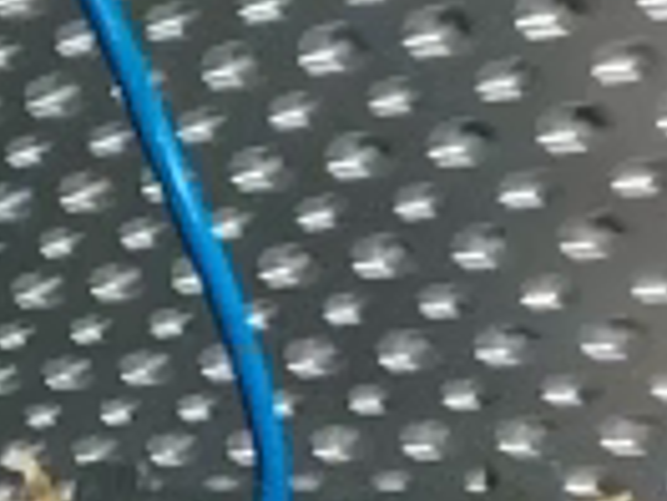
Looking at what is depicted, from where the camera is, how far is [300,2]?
268 mm

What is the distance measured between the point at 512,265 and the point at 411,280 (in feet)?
0.065

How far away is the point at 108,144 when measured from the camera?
11.75 inches

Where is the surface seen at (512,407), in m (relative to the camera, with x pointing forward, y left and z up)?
(0.287, -0.034, -0.030)

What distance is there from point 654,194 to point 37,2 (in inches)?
4.72

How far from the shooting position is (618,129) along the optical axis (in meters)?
0.256

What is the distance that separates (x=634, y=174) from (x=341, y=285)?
0.198 ft

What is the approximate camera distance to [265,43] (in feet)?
0.897

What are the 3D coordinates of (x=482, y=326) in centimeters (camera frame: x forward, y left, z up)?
(28.2, -2.8, -1.4)

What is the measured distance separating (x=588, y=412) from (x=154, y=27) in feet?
0.351

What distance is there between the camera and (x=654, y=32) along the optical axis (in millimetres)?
247

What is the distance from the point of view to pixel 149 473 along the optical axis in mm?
330

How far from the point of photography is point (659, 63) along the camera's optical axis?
0.817 feet

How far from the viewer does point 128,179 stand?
298 mm

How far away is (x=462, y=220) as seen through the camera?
27.4 centimetres

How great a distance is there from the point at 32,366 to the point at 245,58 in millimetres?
92

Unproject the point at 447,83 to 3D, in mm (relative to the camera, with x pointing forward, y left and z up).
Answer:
(264, -19, 29)
